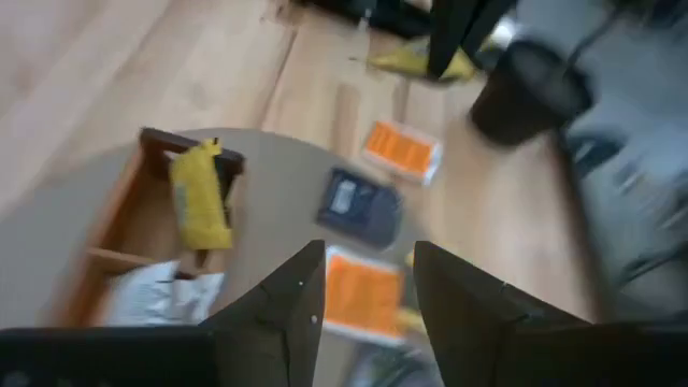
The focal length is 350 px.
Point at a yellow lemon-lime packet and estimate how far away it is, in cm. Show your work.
Position in the image: (201, 221)
Edge pixels: (193, 148), (206, 248)
Size in the image = sqrt((206 - 193)^2 + (248 - 148)^2) = 101 px
Real size: about 6.4 cm
Depth = focal length * real size / size in the image = 350 * 6.4 / 101 = 22.2 cm
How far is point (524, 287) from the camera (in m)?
0.354
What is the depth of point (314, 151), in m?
0.345
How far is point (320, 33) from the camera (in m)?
0.440
